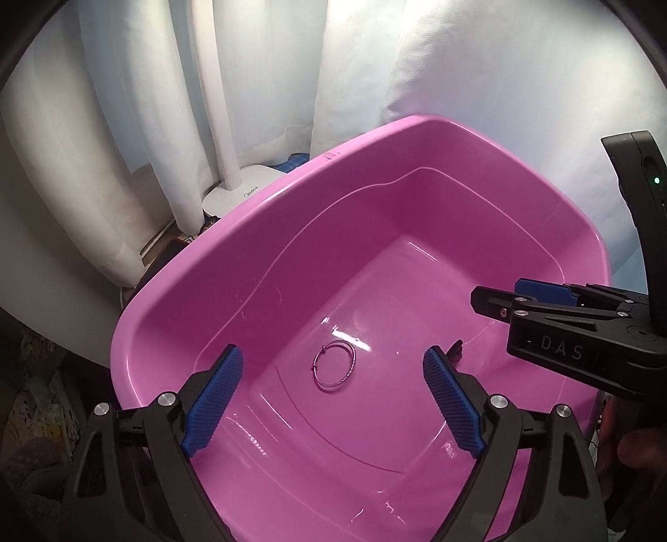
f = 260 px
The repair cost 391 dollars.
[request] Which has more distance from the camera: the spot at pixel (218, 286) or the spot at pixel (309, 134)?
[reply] The spot at pixel (309, 134) lies farther out.
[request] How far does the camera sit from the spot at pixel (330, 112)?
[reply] I'd estimate 30.9 centimeters.
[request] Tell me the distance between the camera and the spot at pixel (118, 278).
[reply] Its depth is about 27.7 centimeters.
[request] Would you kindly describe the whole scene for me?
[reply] A large pink plastic tub fills most of the view, with a thin metallic ring lying on its bottom and a small dark object partly hidden by a gripper jaw. Black gripper parts with blue pads reach in from the bottom and the right, and part of a hand is visible at the right edge. Pale curtains hang behind the tub, with a white stand in front of them.
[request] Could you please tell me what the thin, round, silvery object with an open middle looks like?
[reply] A ring-shaped bangle or bracelet
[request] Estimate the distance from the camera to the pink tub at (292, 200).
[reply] About 15.1 centimeters.
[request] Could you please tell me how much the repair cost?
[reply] The repair cost 391 dollars.
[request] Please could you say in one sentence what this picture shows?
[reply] It shows a gripper with blue-padded jaws held over a pink plastic tub that has a thin metallic ring inside, with pale curtains behind.
